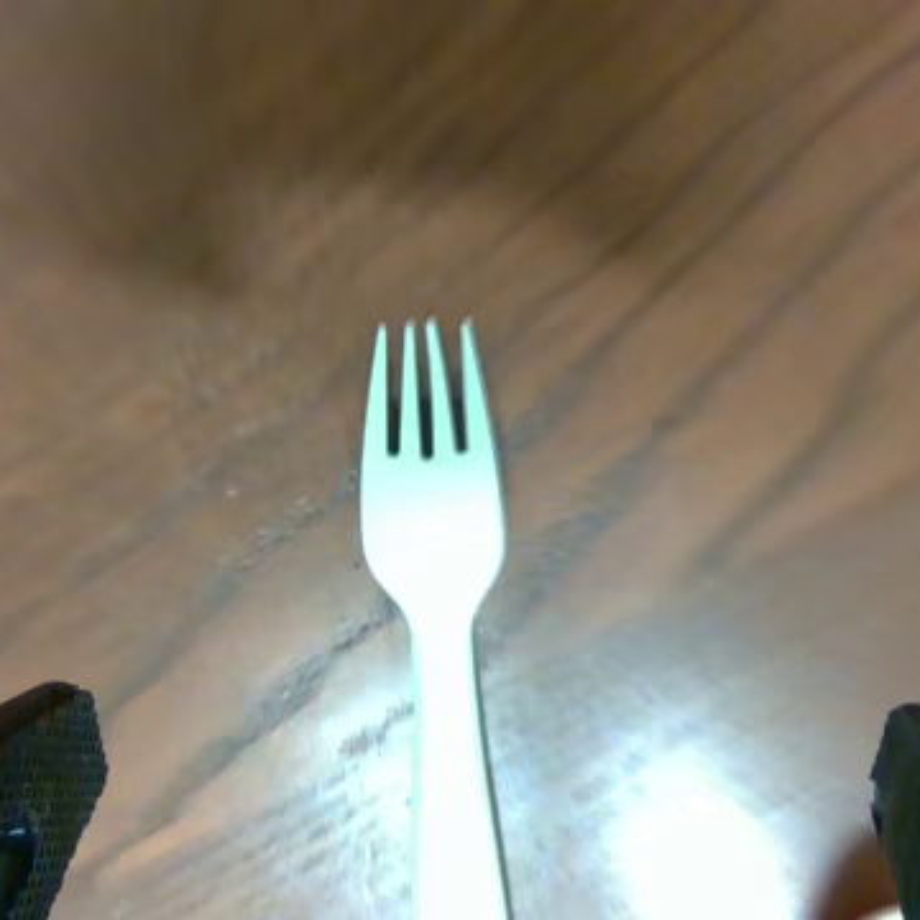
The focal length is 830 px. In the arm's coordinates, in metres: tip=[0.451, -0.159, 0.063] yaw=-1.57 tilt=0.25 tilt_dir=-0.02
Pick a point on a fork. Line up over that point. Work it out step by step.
Fork: at (428, 484)
Where the gripper would land: (479, 565)
Gap right in the image ≈ -0.010 m
Gap up in the image ≈ 0.016 m
Image right, in the arm's axes = (cos(yaw), sin(yaw)) = (cos(-1.57), sin(-1.57)) = (0.001, -1.000)
Image up, in the arm's axes = (-sin(yaw), cos(yaw)) = (1.000, 0.001)
Move = gap right × image right + gap up × image up = -0.010 × (0.001, -1.000) + 0.016 × (1.000, 0.001) = (0.016, 0.010) m
Target = tip + move = (0.451, -0.159) + (0.016, 0.010) = (0.467, -0.149) m
Length of the move = √(0.016² + 0.010²) = 0.019 m
Already lined up (within 0.02 m)? 0.019 < 0.02, so yes
